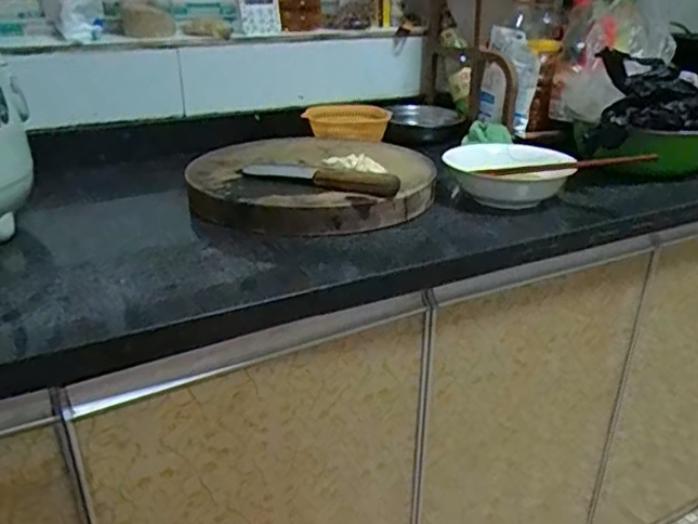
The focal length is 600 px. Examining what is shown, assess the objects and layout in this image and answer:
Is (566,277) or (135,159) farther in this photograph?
(135,159)

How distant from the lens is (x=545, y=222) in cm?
72.3

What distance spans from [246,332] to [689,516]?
3.964 feet

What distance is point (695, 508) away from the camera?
129.2cm

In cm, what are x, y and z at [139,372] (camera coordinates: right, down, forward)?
(-19.2, 10.1, 55.1)

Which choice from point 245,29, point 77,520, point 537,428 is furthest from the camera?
point 245,29

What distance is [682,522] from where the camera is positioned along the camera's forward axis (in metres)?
1.294

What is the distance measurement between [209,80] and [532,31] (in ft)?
1.896

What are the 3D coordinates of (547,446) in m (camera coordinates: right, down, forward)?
(0.309, 0.288, 0.942)

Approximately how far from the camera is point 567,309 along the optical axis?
821mm

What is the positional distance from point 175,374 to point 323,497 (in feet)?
0.946

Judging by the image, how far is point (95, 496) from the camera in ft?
1.914

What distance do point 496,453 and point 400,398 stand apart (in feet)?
0.786

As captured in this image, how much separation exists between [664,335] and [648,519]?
491 mm

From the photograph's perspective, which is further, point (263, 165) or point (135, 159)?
point (135, 159)

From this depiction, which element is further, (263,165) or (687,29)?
(687,29)

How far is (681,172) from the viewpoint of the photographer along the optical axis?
0.851 metres

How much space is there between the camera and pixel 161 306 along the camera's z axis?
574 mm

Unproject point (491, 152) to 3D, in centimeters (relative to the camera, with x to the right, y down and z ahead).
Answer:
(19.8, -15.2, 83.5)

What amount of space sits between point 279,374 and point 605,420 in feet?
2.039

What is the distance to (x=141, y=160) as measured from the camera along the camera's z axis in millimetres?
969

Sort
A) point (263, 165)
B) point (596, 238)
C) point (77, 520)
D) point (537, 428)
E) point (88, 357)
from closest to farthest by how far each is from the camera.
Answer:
point (88, 357) < point (77, 520) < point (596, 238) < point (263, 165) < point (537, 428)

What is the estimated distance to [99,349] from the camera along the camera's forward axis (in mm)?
519
